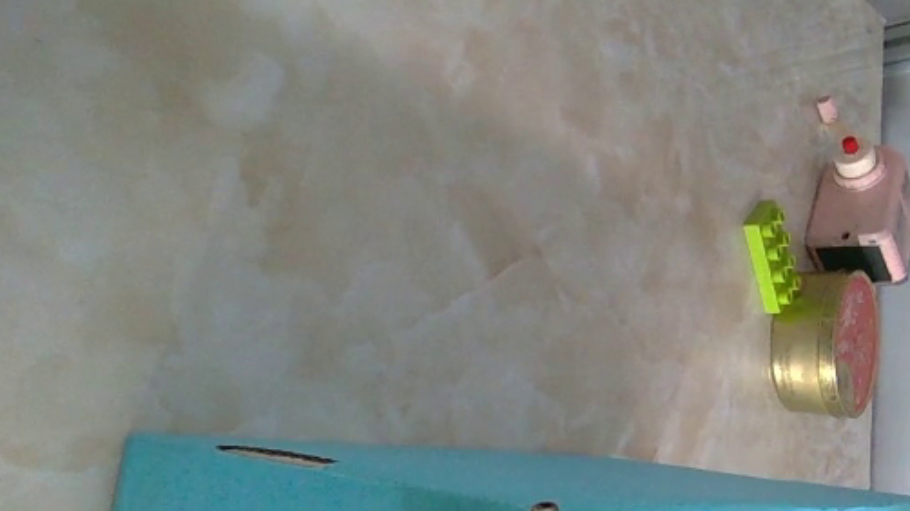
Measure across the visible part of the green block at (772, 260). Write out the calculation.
True size ≈ 6.8 cm
Edge pixels: (758, 204), (785, 309)
Size in pixels = sqrt((785 - 758)^2 + (309 - 204)^2) = 108 px
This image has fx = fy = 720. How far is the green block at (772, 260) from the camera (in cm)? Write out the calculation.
Depth = focal length * true size / size in pixels = 720 * 6.8 / 108 = 45.3 cm
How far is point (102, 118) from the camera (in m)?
0.164
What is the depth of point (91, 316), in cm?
16.4
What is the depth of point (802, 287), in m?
0.458
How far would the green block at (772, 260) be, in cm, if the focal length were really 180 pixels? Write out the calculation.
Depth = focal length * true size / size in pixels = 180 * 6.8 / 108 = 11.3 cm
